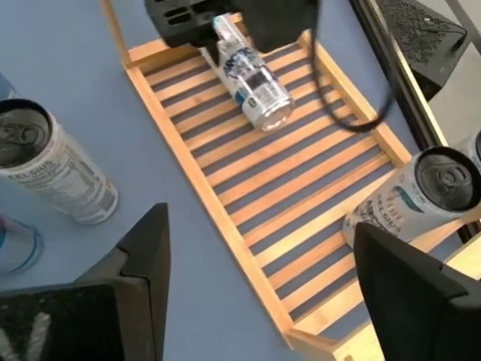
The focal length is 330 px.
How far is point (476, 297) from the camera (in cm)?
6.2
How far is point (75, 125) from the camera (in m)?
0.394
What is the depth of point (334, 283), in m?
0.357
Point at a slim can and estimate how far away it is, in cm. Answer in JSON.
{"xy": [22, 145], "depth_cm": 22.2}
